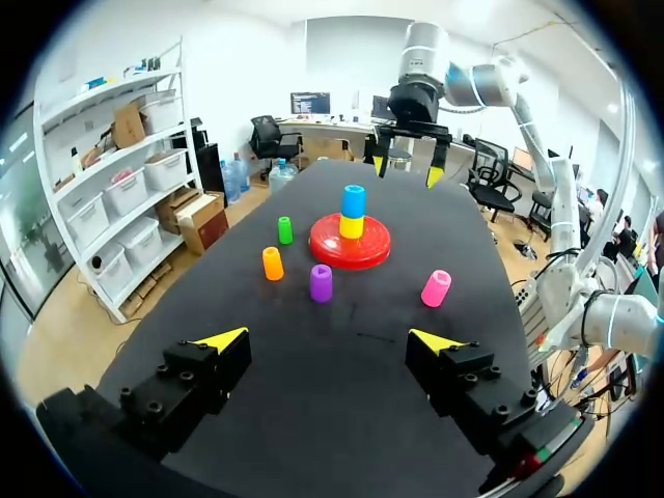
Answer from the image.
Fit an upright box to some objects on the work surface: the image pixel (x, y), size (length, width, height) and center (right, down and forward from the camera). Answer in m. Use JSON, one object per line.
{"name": "purple plastic cup", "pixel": [321, 276], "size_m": [0.033, 0.029, 0.049], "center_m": [-0.016, 0.057, 0.342]}
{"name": "pink plastic cup", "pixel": [435, 291], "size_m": [0.040, 0.033, 0.053], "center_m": [0.169, 0.067, 0.329]}

